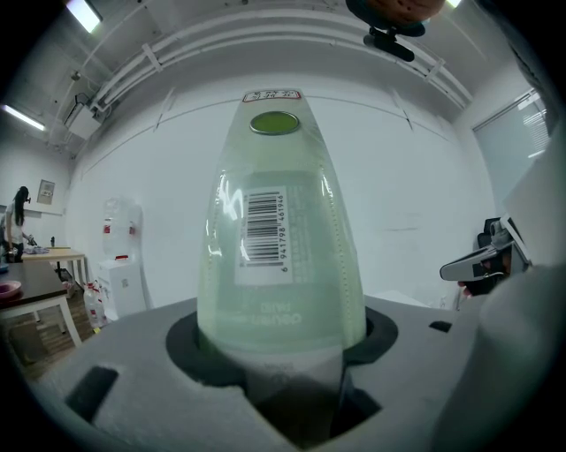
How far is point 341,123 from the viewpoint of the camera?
81.8 centimetres

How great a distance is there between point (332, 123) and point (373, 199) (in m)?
0.632

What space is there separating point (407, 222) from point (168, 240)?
1.663 m

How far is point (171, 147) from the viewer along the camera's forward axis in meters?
0.785

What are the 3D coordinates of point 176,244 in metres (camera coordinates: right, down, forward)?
(-0.696, 0.127, 0.723)

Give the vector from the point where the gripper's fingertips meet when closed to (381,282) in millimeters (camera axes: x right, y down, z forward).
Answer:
(630, 319, 611)

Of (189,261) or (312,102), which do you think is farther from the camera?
(312,102)

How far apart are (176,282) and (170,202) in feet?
1.769

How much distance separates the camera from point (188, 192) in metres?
0.753

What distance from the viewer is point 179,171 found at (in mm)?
766

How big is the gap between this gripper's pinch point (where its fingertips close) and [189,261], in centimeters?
86.7

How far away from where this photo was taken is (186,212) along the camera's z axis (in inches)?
29.22

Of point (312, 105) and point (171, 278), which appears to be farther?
point (312, 105)

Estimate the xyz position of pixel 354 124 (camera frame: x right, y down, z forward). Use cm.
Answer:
(54.4, -78.3, 81.9)

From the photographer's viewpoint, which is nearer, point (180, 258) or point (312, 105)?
point (180, 258)

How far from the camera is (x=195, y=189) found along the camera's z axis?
75.5 centimetres

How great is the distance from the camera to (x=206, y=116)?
811 millimetres

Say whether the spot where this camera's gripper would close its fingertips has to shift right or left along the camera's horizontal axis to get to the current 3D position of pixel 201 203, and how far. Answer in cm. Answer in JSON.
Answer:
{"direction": "left", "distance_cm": 52.3}

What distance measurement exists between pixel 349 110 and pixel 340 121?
0.631 ft

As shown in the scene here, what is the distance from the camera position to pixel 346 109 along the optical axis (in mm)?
835

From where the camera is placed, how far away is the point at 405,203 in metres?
0.772

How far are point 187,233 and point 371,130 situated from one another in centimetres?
154.4

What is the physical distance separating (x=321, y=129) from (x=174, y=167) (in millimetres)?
1095

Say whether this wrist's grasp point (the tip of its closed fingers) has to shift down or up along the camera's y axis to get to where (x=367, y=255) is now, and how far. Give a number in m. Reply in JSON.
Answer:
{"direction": "down", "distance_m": 0.133}

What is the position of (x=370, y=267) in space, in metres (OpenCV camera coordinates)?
(0.537, 0.266, 0.729)
